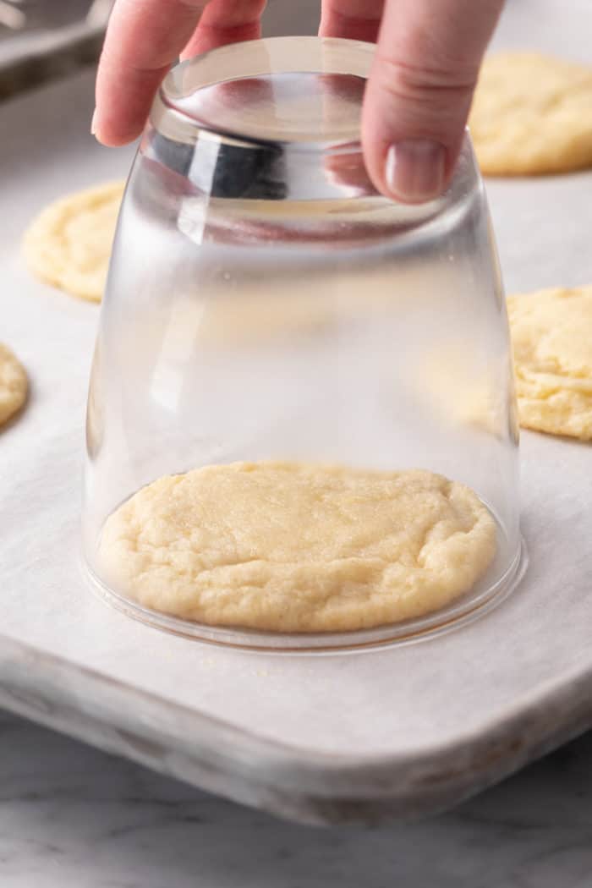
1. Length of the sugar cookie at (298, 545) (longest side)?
7.5 centimetres
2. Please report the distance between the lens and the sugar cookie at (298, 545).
41.3 centimetres
